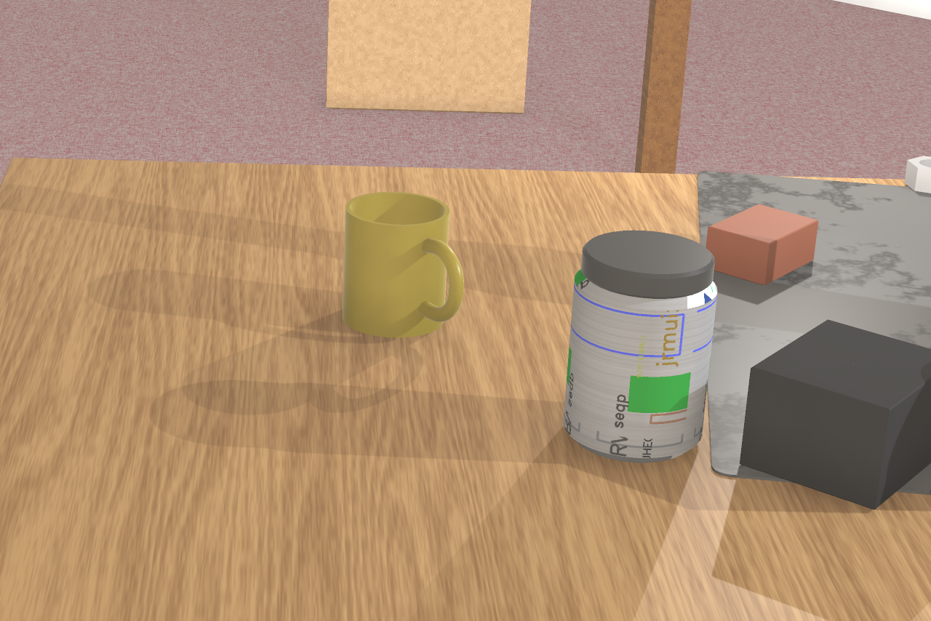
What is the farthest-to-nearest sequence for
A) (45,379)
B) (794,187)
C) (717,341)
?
(794,187)
(717,341)
(45,379)

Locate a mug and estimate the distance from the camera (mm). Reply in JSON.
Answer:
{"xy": [398, 265], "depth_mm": 1271}

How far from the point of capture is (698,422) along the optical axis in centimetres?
114.1

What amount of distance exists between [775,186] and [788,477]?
0.555 metres

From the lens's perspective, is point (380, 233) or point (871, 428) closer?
point (871, 428)

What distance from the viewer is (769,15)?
5.037m

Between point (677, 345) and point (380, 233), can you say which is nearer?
point (677, 345)

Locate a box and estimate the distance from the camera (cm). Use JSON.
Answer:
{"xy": [761, 243], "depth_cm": 140.2}

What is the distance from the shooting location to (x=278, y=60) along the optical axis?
14.322 feet

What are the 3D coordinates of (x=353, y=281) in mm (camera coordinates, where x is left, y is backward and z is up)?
(74, -1288, 19)

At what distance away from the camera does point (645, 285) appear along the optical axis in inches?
42.95

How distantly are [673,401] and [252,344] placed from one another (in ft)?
0.984

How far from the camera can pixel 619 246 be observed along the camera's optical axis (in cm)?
113.0

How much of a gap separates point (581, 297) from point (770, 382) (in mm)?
118

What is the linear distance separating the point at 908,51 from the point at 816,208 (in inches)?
130.62

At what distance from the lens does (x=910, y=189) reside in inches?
64.67

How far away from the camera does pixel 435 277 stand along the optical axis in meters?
1.288

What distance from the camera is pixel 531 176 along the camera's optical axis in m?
1.627

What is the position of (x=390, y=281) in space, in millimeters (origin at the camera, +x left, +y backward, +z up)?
(49, -1275, 19)
